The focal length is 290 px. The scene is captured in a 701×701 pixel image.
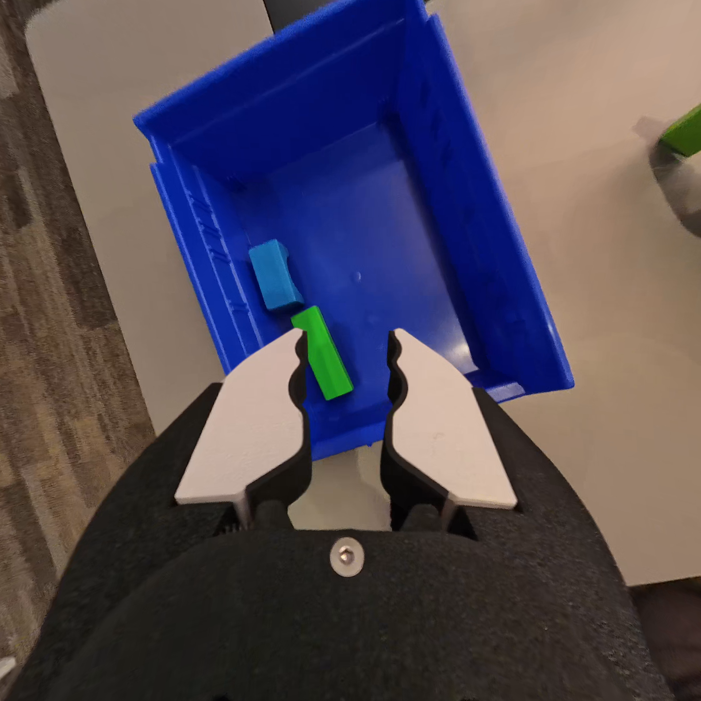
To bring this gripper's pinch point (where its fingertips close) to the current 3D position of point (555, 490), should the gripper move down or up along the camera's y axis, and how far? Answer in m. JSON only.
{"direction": "down", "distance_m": 0.039}

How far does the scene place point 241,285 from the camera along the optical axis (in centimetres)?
25.9

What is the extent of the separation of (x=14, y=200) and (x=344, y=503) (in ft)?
5.956

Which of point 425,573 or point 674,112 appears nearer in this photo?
point 425,573

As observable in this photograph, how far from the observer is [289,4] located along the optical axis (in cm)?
29.0

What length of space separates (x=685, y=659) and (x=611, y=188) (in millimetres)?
492

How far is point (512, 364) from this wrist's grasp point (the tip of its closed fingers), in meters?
0.161

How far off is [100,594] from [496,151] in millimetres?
361

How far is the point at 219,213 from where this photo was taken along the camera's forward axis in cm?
27.0

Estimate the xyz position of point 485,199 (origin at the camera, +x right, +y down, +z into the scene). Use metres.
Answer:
(0.088, -0.098, 0.191)

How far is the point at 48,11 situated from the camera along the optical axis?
32.8cm

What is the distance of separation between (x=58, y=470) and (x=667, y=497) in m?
1.842

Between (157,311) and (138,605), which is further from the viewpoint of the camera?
(157,311)

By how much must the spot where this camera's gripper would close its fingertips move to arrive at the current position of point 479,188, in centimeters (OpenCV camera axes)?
(8.6, -9.8, 4.9)

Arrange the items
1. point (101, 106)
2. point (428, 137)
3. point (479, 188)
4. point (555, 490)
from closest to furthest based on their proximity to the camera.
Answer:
point (555, 490) → point (479, 188) → point (428, 137) → point (101, 106)

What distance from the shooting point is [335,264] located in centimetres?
29.7

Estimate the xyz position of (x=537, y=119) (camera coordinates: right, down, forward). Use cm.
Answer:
(16.8, -20.8, 26.5)

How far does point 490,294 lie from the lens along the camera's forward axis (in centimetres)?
23.3

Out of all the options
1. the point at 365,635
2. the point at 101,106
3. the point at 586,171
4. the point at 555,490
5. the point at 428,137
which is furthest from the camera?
the point at 101,106

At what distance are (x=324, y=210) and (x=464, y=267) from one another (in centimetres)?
14.8

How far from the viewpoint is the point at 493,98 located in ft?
0.883

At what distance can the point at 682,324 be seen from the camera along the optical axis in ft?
0.843

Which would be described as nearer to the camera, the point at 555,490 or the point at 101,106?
the point at 555,490

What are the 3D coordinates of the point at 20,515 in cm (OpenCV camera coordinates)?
(-144.7, 72.2, 128.9)

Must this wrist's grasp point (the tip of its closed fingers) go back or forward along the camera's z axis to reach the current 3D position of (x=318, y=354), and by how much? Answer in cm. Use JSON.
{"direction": "forward", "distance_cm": 14.1}

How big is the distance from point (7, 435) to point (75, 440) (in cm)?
35.1

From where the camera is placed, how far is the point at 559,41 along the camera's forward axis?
25.9 centimetres
